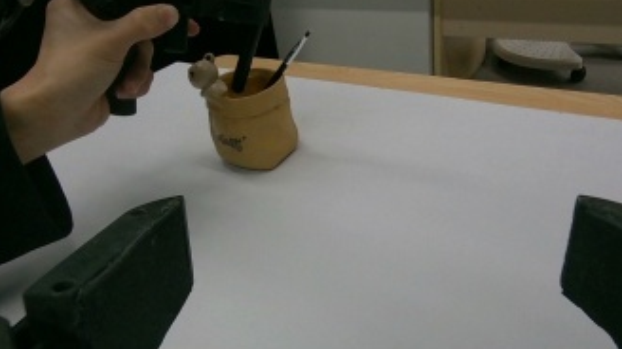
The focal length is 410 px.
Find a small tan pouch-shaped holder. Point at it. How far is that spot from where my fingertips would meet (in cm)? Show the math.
Where the fingertips would meet: pixel (371, 208), depth ≈ 11.2 cm
Small tan pouch-shaped holder: pixel (255, 129), depth ≈ 36.9 cm
Ahead = object depth - fingertip depth = 36.9 - 11.2 = 25.7 cm
Right of the fingertips ≈ -8.4 cm
Down from the fingertips ≈ -5.5 cm
Distance = √(ahead² + right² + down²) = √(25.7² + (-8.4)² + (-5.5)²) = 27.6 cm
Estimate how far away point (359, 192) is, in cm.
34.8
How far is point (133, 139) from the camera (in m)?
0.492
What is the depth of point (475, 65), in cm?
194.1
